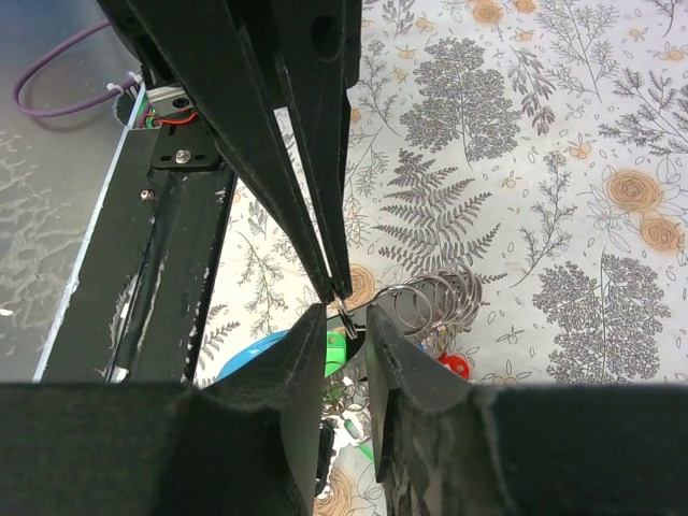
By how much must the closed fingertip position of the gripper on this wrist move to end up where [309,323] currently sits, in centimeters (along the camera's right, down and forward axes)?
(-1.1, -0.1, -2.7)

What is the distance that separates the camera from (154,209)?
1.249ft

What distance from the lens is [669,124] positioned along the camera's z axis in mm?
349

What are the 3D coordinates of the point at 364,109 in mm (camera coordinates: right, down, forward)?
(16, -146, 400)

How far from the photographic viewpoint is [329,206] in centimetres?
12.4

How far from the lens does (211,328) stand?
1.084ft

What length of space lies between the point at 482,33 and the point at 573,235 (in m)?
0.235

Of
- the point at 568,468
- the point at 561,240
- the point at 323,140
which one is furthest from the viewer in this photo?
the point at 561,240

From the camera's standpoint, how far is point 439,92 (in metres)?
0.396

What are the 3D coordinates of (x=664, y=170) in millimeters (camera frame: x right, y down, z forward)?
(253, -74, 332)

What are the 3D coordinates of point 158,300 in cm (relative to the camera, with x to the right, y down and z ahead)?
(-15.6, 3.1, 34.6)

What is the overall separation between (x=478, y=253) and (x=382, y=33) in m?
0.267

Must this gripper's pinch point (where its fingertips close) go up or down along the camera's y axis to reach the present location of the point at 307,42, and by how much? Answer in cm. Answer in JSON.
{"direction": "up", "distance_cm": 7.1}

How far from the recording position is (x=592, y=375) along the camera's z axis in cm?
27.9

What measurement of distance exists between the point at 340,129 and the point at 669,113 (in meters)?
0.375

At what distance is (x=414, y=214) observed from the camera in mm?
347

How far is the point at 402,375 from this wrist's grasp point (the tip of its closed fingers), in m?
0.066

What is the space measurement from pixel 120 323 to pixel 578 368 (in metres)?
0.346

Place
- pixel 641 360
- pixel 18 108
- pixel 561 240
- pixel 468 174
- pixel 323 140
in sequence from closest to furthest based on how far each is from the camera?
1. pixel 323 140
2. pixel 641 360
3. pixel 561 240
4. pixel 468 174
5. pixel 18 108

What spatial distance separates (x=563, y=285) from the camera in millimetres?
306

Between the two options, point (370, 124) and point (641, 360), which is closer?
point (641, 360)

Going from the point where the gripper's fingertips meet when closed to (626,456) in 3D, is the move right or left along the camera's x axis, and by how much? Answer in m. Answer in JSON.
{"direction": "right", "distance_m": 0.021}

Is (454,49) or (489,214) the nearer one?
(489,214)

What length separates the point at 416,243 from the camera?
336 millimetres

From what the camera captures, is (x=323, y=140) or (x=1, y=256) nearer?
(x=323, y=140)

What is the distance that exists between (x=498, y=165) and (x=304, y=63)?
0.952 ft

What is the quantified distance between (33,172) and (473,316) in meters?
0.446
